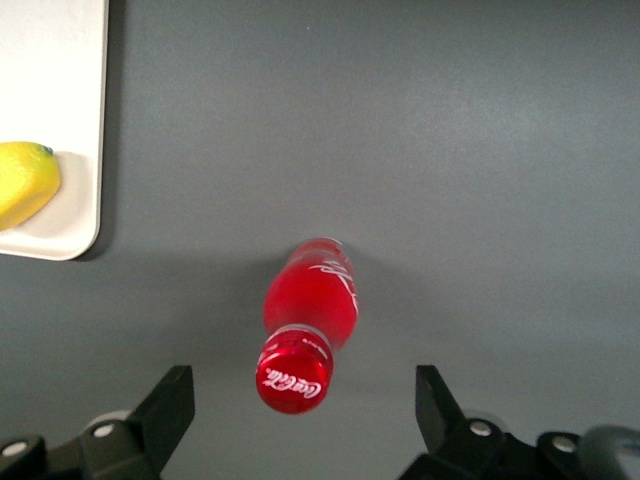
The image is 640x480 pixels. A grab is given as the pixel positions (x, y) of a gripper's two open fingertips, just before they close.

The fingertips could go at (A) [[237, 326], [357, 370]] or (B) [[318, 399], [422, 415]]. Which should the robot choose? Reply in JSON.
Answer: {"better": "A", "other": "finger_hits_object"}

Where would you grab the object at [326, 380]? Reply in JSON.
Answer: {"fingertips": [[241, 333], [356, 357]]}

